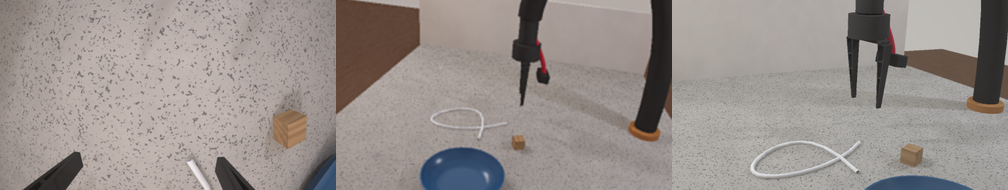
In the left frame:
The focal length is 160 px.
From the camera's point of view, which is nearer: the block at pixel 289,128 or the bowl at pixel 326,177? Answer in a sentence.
Comparing the block at pixel 289,128 and the bowl at pixel 326,177, the smaller distance from the camera belongs to the block.

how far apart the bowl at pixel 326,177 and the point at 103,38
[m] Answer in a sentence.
Going straight from the bowl at pixel 326,177 to the point at 103,38 covers 0.409 m.

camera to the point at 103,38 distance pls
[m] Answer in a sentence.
The point at 103,38 appears at a camera distance of 0.133 m.

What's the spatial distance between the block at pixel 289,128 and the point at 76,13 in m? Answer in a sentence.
The direct distance between the block at pixel 289,128 and the point at 76,13 works out to 0.233 m.

